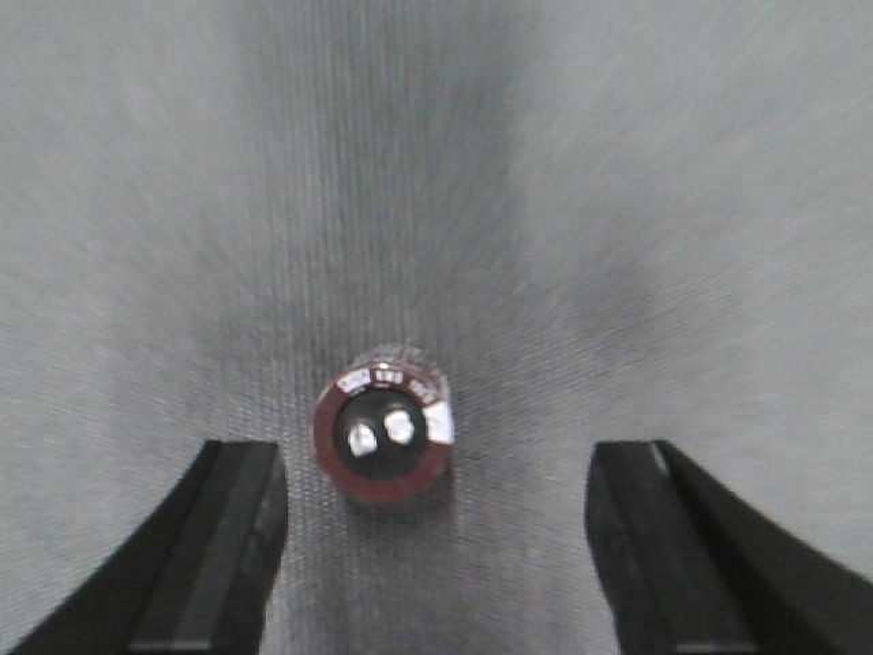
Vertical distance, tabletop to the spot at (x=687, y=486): 95 millimetres
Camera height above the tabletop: 188 millimetres
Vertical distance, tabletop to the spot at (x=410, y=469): 38 millimetres
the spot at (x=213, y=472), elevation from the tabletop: 92 millimetres
